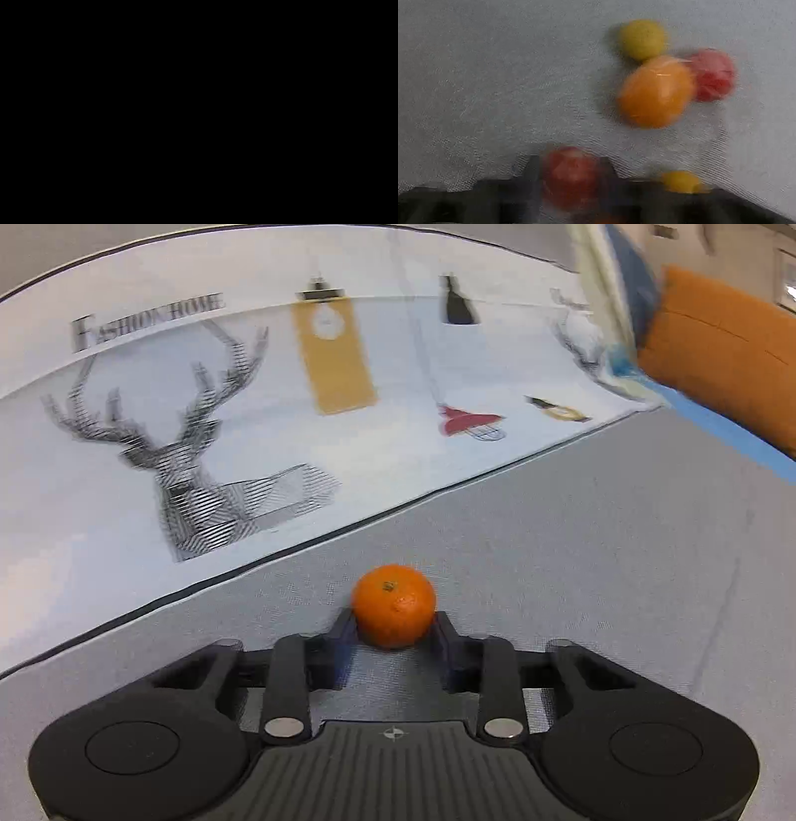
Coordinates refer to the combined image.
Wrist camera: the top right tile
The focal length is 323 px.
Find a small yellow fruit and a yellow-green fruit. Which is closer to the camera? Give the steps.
Small yellow fruit: at (680, 181), depth ≈ 15.3 cm
Yellow-green fruit: at (641, 39), depth ≈ 17.4 cm
Compare the depths: 15.3 < 17.4
Closer: small yellow fruit
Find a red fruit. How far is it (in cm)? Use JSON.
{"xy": [572, 178], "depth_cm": 13.1}
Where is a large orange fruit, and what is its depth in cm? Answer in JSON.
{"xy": [654, 91], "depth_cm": 15.7}
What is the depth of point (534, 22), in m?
0.19
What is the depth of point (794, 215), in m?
0.16
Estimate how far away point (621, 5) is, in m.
0.20
